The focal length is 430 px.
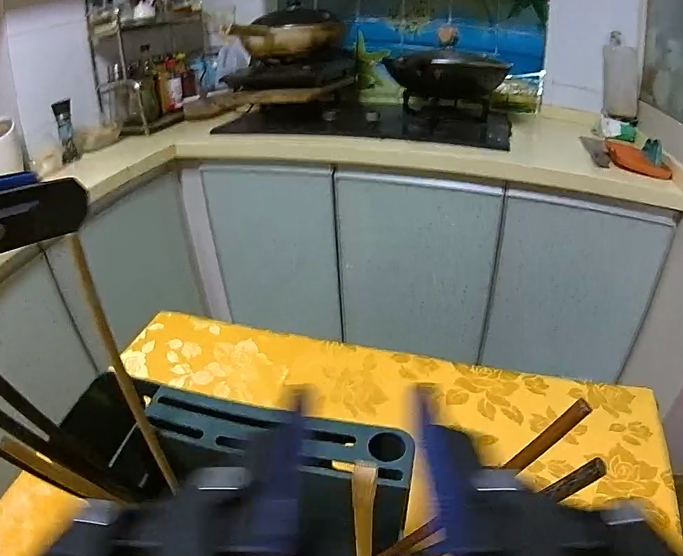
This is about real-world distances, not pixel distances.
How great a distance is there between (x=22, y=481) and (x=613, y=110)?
4.794 ft

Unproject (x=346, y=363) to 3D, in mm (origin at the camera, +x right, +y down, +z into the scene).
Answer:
(6, 97, 483)

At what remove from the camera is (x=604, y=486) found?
1.030 ft

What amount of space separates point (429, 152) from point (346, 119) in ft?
1.03

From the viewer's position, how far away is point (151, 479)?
0.729ft

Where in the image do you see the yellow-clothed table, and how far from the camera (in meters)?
(295, 360), 0.493 meters

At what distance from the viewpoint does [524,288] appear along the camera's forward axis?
0.90 meters

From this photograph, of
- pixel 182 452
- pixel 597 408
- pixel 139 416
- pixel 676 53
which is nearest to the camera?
pixel 139 416

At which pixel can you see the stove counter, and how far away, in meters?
[541, 156], 0.801 meters

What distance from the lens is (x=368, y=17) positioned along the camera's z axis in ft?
3.92

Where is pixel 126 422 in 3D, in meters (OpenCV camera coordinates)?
(-0.157, 0.103, 0.273)

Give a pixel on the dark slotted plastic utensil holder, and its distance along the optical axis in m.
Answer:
(332,505), 0.208 m

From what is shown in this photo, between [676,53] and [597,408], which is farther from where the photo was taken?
[676,53]

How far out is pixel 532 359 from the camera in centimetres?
98.7

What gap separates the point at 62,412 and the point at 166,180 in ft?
2.04

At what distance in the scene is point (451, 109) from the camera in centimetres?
105.5

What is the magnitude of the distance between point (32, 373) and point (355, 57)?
4.165ft

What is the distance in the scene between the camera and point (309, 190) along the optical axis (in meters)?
0.96

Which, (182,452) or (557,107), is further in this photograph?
(557,107)

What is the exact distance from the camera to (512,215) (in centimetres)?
82.1
